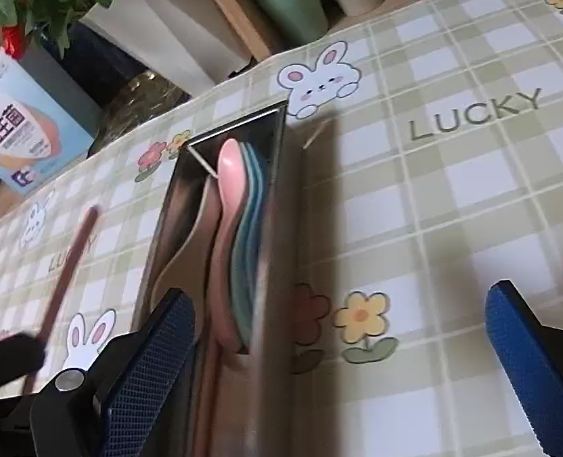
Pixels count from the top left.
Query: What's the range from the camera to the tray at (269, 251)? Answer in a sentence.
Result: The depth is 8.4 in.
Query: What depth would a depth sensor at the camera report for the pink chopstick at (70, 264)? Tell me briefly.
Result: Estimated at 16.2 in.
Query: What's the camera's distance to the point at (486, 139)? Answer in a sentence.
Result: The camera is 8.9 in from the point at (486, 139).
Query: Depth of the pink spoon at (230, 203) from the viewer? Tell me briefly.
Result: Close to 10.9 in.
Query: What distance is the point at (388, 274) from the camera at? Tell me briefly.
Result: Roughly 8.5 in from the viewpoint.
Query: Estimate the camera's range to the point at (325, 392). Tell me briefly.
Result: 7.8 in from the camera.
Query: How far into the scene is the point at (539, 60), counting from the camera? Tell me briefly.
Result: Around 9.2 in.
